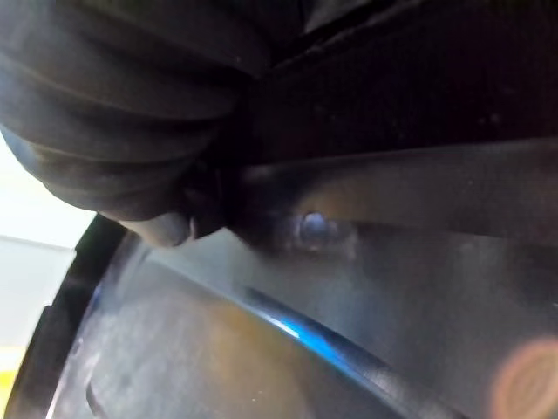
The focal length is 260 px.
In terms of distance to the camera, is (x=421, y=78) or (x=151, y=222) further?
(x=151, y=222)

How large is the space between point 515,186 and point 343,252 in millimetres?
36

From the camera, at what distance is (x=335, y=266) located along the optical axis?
0.223ft

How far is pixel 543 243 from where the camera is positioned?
0.143 feet

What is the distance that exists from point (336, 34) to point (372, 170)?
1.35 inches

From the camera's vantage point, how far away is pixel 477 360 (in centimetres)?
4.7

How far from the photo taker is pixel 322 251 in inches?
2.79

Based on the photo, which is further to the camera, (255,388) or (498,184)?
(255,388)

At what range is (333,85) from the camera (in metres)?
0.068

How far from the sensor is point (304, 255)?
7.4 centimetres

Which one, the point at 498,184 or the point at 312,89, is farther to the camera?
the point at 312,89

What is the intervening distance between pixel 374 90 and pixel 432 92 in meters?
0.012

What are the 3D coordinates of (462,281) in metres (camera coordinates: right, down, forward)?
(0.037, 0.012, 0.051)

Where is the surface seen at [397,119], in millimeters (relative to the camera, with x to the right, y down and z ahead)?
(28, -23, 60)

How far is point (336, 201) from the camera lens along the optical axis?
0.069 meters

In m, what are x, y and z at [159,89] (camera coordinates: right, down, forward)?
(-0.020, -0.023, 0.047)

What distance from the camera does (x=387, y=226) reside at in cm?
6.1

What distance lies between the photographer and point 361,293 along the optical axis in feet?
0.204

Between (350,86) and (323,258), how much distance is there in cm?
4.4
